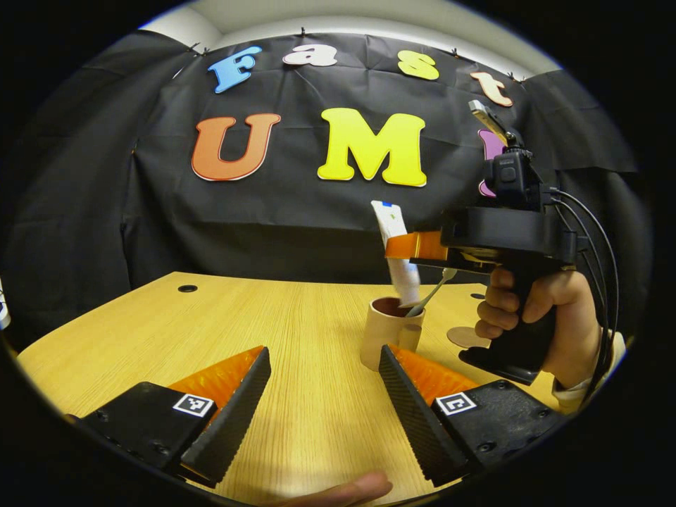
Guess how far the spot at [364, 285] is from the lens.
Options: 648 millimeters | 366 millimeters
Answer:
648 millimeters
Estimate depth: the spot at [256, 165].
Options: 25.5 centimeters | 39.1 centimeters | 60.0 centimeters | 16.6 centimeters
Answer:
60.0 centimeters
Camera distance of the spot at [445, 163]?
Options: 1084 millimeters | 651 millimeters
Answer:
651 millimeters
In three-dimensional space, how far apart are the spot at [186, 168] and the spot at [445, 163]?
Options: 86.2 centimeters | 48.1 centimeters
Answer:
86.2 centimeters
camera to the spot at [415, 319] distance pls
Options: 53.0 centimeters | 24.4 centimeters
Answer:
24.4 centimeters
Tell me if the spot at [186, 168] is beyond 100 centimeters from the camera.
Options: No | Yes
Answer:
No
